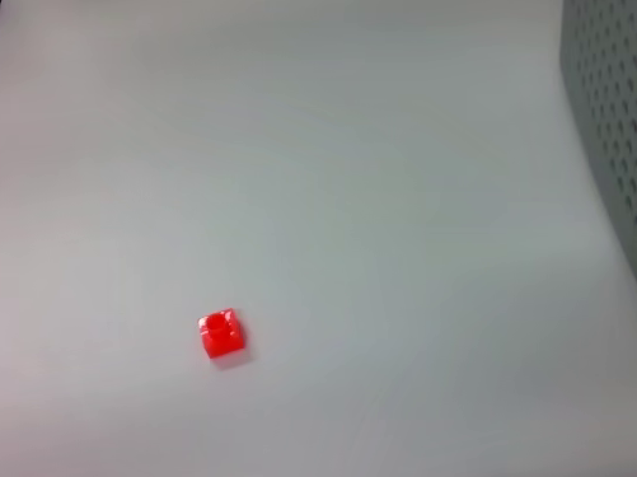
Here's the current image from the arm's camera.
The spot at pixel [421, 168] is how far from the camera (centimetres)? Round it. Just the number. 37
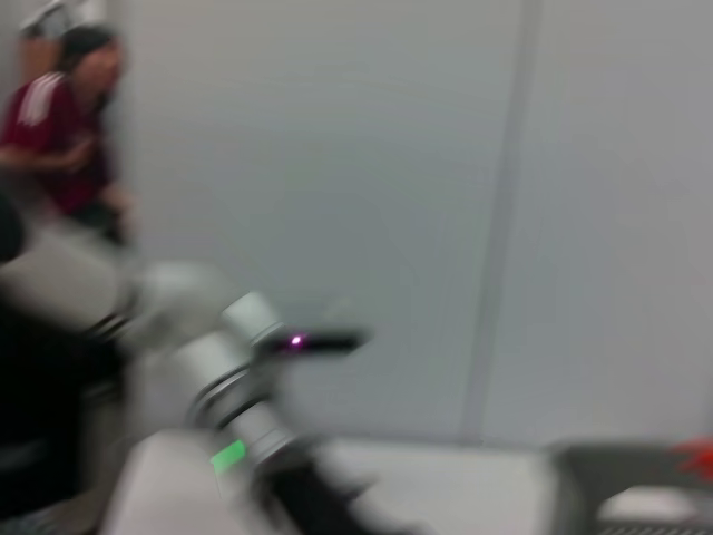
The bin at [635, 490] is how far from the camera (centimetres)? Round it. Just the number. 48
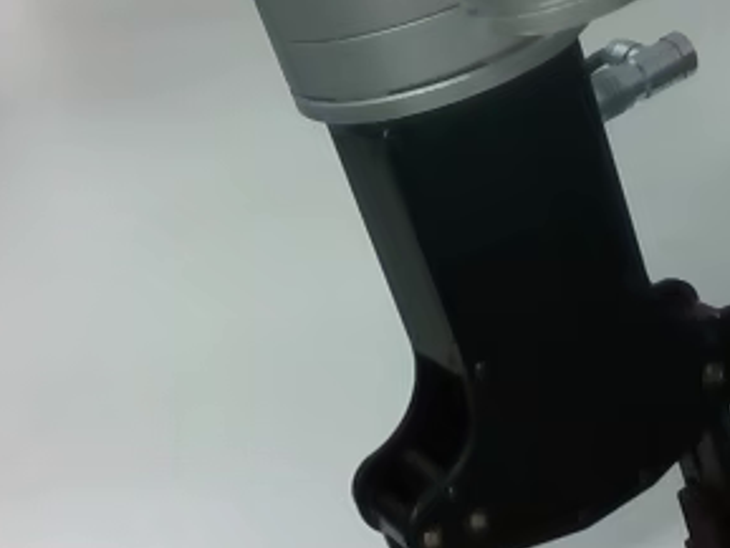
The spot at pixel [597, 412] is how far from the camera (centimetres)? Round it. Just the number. 28
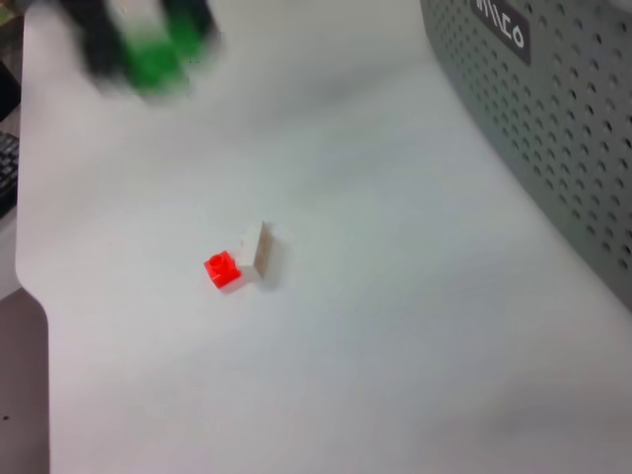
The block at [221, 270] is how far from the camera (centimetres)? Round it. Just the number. 34
